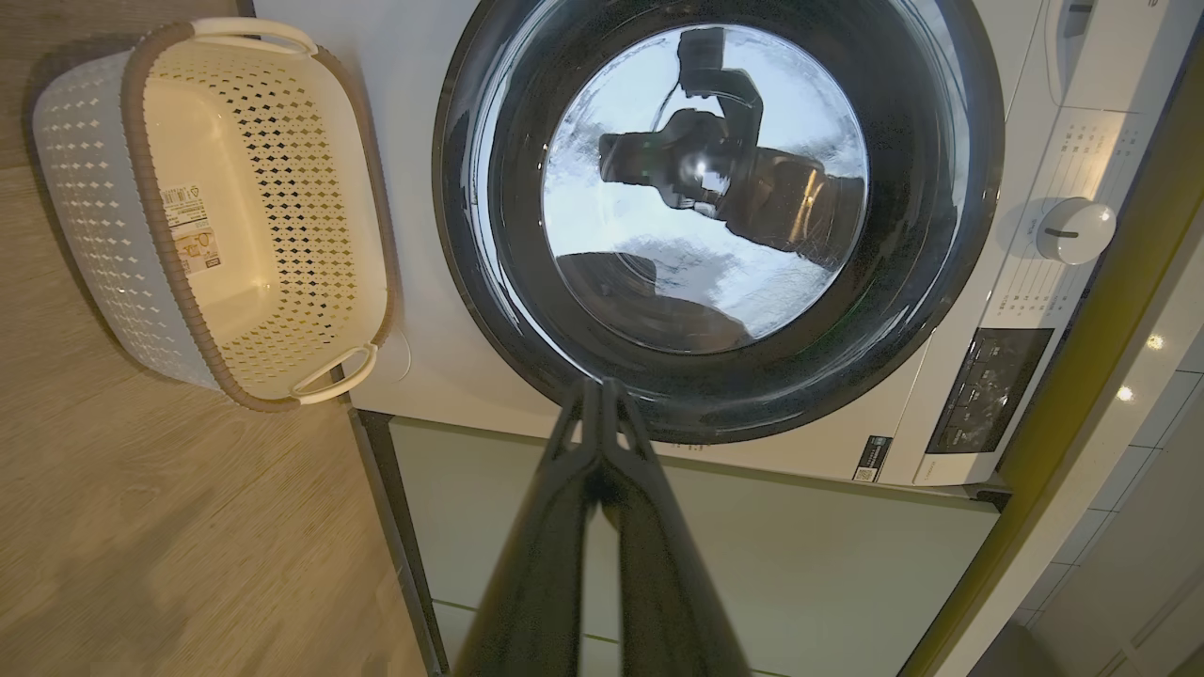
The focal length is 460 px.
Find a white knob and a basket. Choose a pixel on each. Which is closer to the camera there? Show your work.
White knob: at (1076, 231), depth ≈ 35.7 cm
Basket: at (207, 139), depth ≈ 43.7 cm
Comparison: 35.7 < 43.7
Closer: white knob
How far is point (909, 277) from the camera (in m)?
0.389
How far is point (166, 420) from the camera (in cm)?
42.2
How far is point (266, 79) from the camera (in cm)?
40.6
